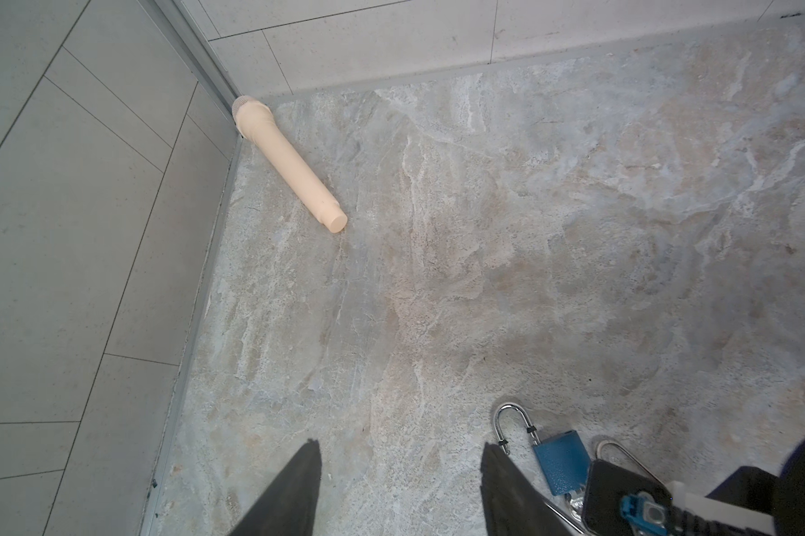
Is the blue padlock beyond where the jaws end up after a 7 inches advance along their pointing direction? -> No
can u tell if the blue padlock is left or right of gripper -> right
